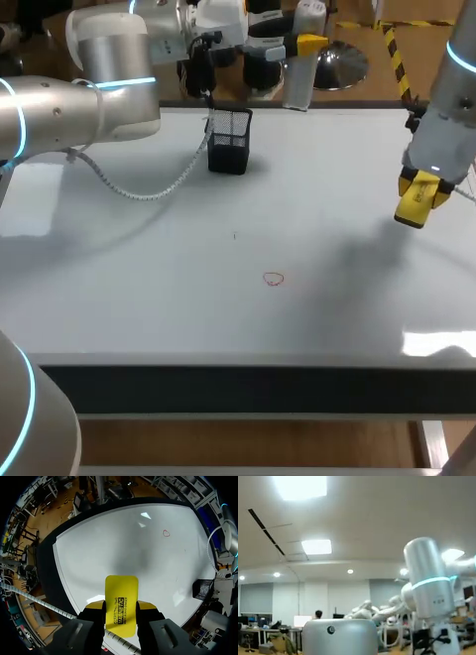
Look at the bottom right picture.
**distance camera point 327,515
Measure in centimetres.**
It's 223.8 centimetres away.

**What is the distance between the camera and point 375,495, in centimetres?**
I'd say 192.2 centimetres.

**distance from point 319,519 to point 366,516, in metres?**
Roughly 0.767 metres.

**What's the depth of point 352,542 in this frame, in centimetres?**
That's 316.7 centimetres.

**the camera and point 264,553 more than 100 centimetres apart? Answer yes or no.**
Yes.

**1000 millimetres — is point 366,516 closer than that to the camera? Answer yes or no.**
No.

